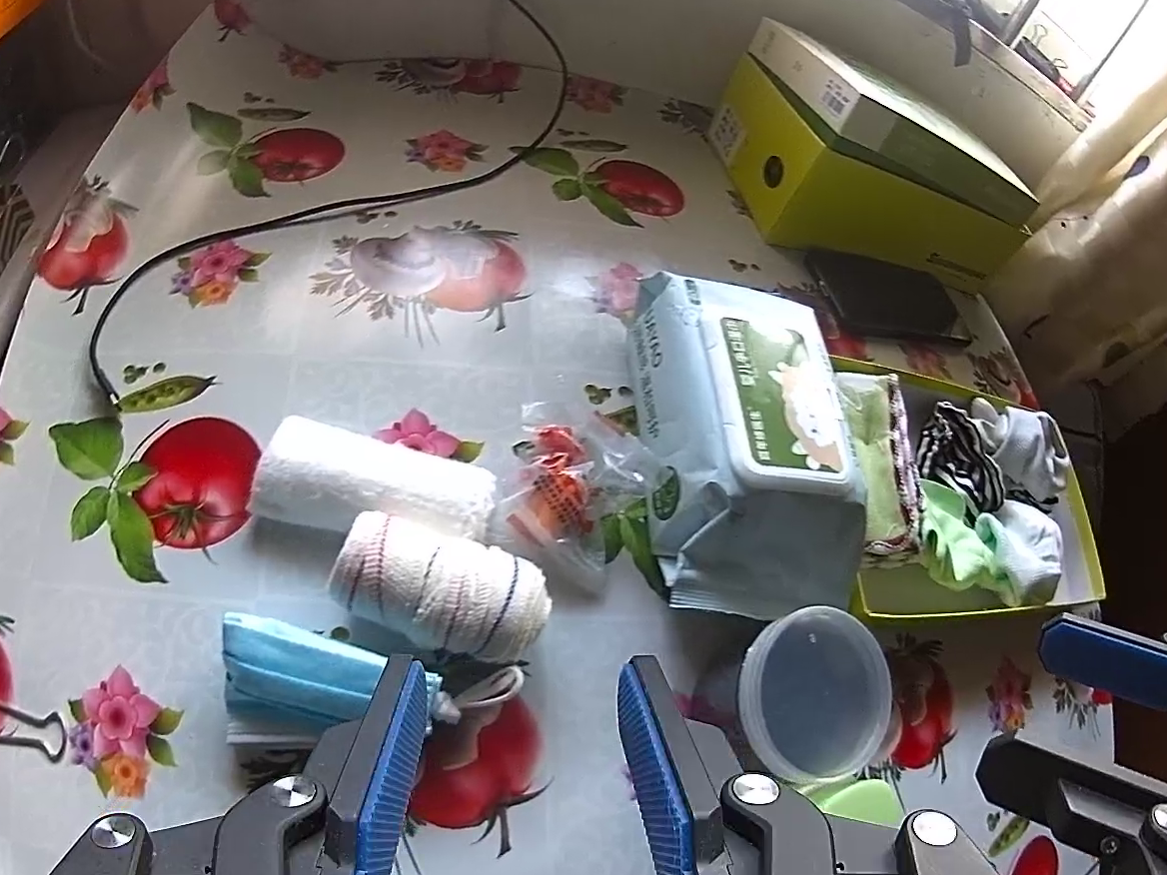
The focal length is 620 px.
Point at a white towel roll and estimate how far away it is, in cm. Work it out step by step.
Pixel: (323, 475)
Opposite edges: (260, 463), (493, 508)
Size in the image = √((493 - 260)² + (508 - 463)²) = 237 px
True size ≈ 10.2 cm
Depth = focal length × true size / size in the image = 620 × 10.2 / 237 = 26.7 cm
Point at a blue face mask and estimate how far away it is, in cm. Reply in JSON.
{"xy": [290, 674], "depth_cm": 20.7}
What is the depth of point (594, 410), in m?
0.31
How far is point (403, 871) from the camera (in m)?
0.21
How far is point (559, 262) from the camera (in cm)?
34.5
